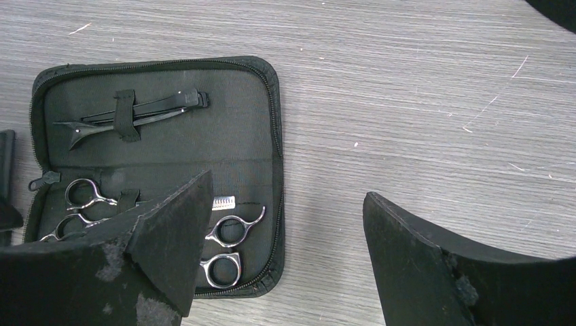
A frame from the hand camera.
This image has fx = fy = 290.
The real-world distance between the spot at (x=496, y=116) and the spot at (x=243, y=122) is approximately 22 cm.
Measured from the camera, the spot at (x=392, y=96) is 26 cm away.
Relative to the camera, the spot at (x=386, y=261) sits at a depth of 11 cm.
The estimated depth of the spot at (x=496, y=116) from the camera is 25 cm.
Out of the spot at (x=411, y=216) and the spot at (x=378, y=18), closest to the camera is the spot at (x=411, y=216).
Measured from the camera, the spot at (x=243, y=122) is 25 cm away.
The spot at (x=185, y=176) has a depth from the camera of 25 cm.
